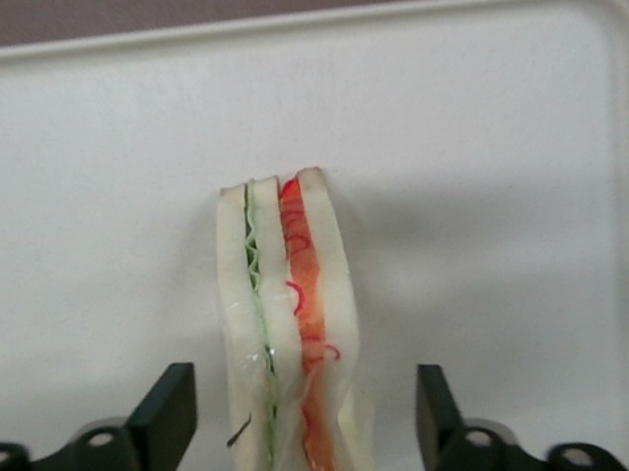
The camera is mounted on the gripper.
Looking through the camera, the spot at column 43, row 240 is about 230 mm away.
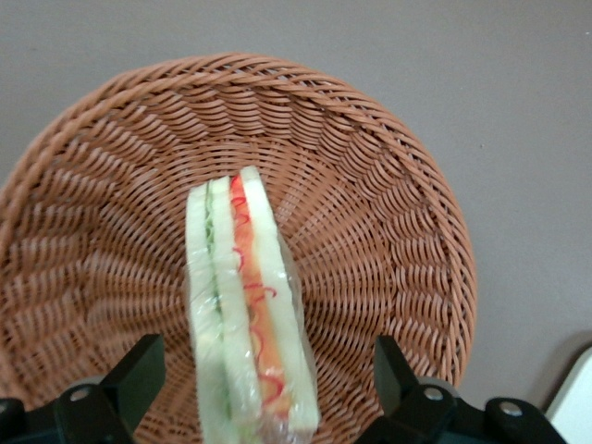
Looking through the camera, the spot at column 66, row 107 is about 246 mm away.
